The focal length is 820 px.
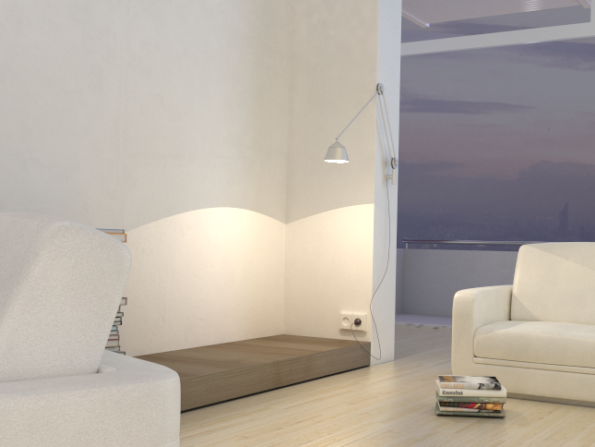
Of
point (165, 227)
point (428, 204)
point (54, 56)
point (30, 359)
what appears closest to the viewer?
point (30, 359)

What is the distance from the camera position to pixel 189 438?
11.2 feet

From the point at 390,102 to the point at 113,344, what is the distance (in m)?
2.71

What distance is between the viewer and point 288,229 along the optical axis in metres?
5.84

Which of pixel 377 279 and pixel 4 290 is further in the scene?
pixel 377 279

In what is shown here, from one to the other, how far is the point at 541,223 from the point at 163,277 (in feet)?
28.5

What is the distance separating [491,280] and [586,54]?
5358mm

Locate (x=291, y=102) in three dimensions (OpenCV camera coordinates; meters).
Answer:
(-0.04, -0.87, 5.86)

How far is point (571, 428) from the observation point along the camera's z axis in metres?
3.61

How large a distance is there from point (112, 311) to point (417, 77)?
11.0 metres

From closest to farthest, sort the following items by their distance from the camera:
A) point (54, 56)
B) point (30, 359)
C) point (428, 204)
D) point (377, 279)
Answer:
point (30, 359) → point (54, 56) → point (377, 279) → point (428, 204)

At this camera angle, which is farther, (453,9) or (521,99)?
(521,99)

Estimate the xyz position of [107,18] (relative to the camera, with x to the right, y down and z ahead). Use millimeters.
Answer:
(-1004, -1090, 4443)

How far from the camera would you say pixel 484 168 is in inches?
478

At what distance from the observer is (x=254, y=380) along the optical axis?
14.3ft

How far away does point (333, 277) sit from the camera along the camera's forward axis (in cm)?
562

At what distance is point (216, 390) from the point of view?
161 inches

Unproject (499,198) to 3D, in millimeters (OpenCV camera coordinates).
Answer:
(3051, -384, 12172)

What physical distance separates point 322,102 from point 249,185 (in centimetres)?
80

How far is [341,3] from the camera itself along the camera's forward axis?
565 centimetres

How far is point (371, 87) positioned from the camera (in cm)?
551

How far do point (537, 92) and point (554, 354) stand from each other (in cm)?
883

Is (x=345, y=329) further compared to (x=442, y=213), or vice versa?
(x=442, y=213)
